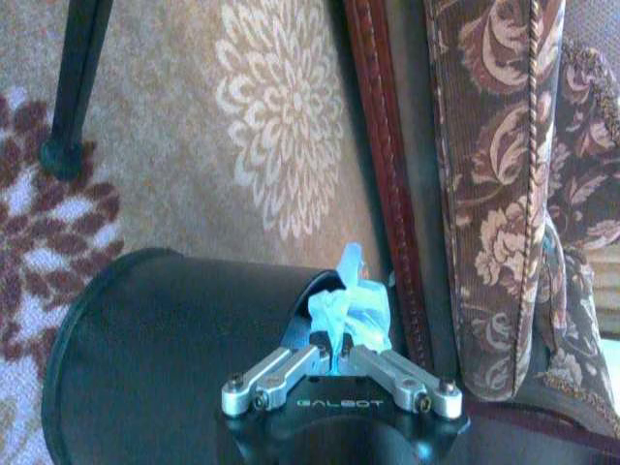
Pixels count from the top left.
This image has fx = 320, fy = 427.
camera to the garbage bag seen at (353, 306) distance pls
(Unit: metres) 0.218
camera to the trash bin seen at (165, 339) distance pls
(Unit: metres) 0.271
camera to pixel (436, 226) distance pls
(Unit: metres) 0.873
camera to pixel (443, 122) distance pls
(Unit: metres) 0.649
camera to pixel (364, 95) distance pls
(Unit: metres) 0.771
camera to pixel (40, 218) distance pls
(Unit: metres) 0.304
